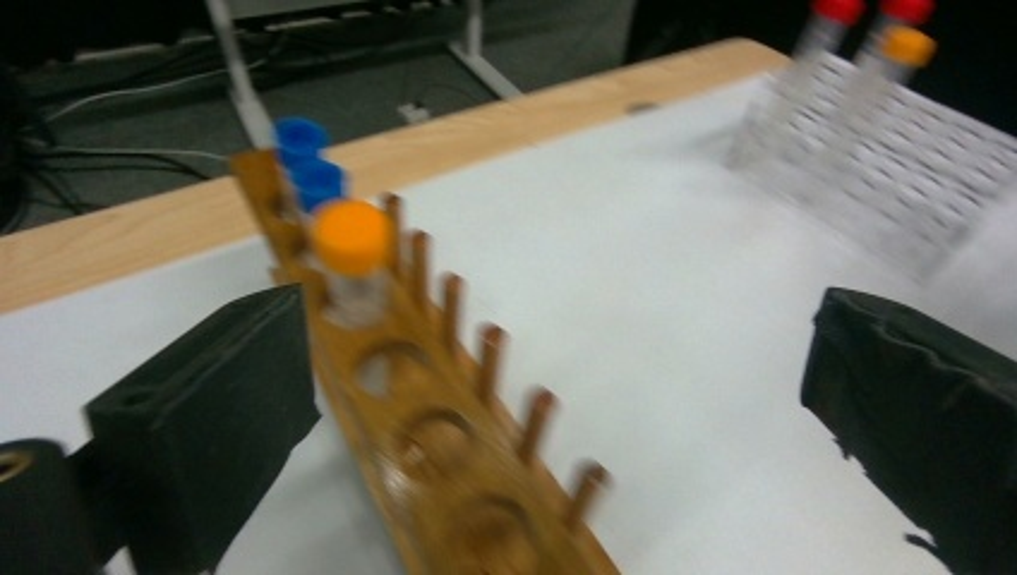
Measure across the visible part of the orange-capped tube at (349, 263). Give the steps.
Actual size ≈ 1.7 cm
Edges: (322, 263), (384, 263)
Size in the image = 384 - 322 = 62 px
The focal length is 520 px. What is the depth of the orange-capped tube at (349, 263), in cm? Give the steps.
Depth = focal length · actual size / size in the image = 520 · 1.7 / 62 = 14.3 cm
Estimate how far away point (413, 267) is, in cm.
23.0
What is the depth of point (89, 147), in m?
1.361
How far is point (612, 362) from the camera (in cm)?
27.5
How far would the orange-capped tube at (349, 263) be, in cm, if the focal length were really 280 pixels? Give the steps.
Depth = focal length · actual size / size in the image = 280 · 1.7 / 62 = 7.7 cm
